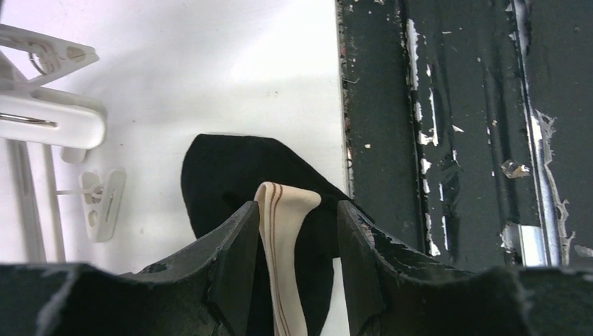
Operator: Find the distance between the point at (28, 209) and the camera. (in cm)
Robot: 15.7
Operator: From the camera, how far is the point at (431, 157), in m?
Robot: 0.183
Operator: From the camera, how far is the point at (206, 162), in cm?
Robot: 21.7
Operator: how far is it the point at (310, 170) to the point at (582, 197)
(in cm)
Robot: 14.9
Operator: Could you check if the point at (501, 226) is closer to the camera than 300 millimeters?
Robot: Yes.
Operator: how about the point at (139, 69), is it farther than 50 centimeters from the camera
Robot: No.
